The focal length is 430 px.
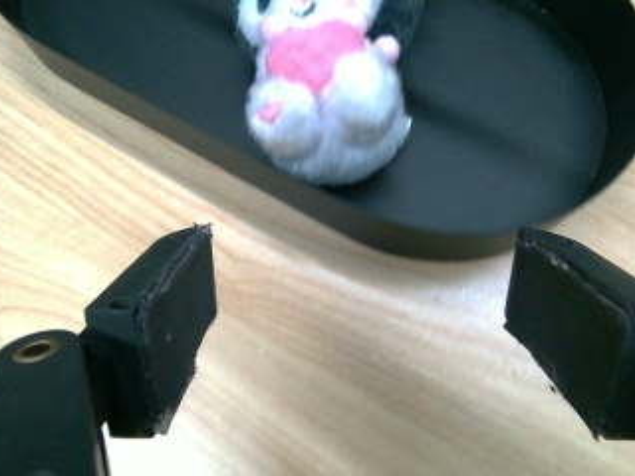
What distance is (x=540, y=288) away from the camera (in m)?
0.089

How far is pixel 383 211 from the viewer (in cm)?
16.8

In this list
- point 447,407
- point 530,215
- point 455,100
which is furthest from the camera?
point 455,100

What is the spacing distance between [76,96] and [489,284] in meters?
0.195

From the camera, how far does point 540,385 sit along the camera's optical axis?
0.146 m

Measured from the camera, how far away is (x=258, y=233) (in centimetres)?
16.9

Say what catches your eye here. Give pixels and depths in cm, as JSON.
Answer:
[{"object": "tray floor", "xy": [475, 129], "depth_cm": 18.0}]

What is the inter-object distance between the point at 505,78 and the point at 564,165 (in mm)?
48

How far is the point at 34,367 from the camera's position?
0.062m

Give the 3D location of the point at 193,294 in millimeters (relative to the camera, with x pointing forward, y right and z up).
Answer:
(88, -25, -11)

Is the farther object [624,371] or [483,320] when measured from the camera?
[483,320]

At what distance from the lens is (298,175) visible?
0.150 m

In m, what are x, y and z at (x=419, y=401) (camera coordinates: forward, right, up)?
(0.145, 0.035, -0.056)

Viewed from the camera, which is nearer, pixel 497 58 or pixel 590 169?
pixel 590 169

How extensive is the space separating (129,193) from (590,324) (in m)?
0.165

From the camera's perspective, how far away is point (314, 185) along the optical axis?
157mm

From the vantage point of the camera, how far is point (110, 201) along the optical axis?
17.7cm

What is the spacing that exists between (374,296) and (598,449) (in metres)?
0.088
